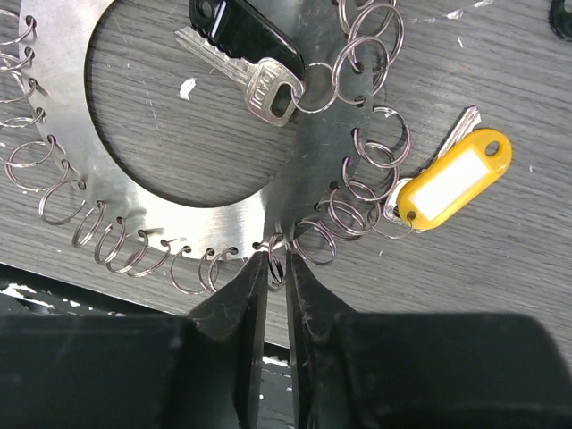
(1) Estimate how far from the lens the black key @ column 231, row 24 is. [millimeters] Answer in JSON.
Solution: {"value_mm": 122}
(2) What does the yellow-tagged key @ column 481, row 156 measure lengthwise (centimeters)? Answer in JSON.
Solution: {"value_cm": 4.9}
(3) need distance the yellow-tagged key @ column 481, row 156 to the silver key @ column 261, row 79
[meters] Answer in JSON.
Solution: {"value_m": 0.088}
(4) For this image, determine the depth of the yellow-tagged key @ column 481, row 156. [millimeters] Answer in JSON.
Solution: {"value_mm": 132}
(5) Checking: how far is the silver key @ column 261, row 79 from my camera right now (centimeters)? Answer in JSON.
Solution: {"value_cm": 12.8}
